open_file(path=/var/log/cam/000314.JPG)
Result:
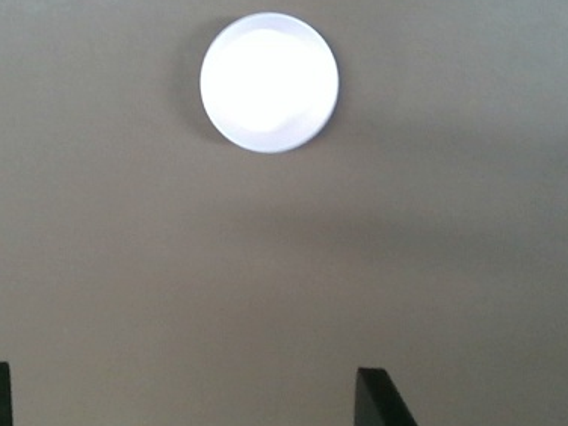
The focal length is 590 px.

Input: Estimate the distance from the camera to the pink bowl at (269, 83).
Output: 21.4 inches.
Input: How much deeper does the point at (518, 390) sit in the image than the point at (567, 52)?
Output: 3.6 inches.
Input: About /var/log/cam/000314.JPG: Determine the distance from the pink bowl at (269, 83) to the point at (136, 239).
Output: 7.9 inches.
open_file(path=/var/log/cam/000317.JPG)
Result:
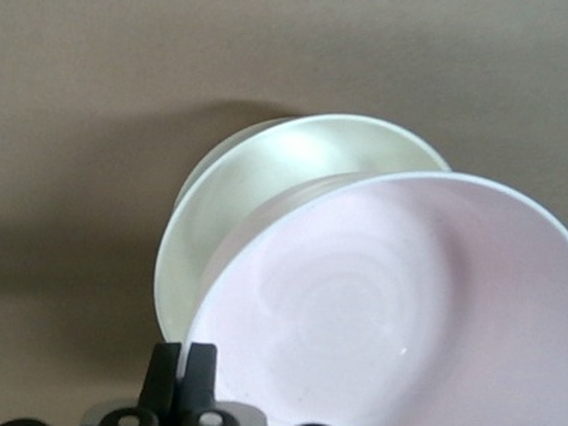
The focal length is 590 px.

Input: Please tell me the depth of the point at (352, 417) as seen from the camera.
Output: 8.6 inches.
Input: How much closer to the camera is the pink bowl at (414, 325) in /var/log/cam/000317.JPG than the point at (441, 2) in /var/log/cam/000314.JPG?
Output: 12.8 inches.
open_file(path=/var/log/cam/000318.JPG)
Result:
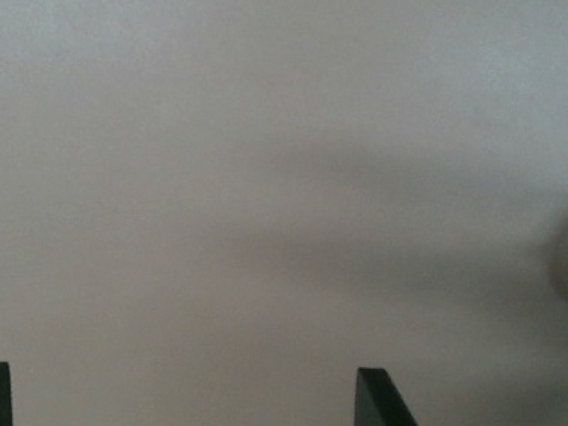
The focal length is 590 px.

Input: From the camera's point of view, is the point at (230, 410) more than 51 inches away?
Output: No.
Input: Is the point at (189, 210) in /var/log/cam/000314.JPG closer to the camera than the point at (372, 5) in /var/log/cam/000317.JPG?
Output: No.
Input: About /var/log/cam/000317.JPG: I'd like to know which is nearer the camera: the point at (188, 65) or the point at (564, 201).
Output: The point at (188, 65).
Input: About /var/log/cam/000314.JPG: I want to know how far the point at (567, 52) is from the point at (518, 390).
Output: 13.8 inches.
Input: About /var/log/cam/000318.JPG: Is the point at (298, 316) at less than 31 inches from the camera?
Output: Yes.
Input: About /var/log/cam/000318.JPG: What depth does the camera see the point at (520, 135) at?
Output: 23.6 inches.
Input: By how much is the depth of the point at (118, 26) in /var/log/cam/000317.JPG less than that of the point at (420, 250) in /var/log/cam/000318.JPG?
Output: 16.4 inches.
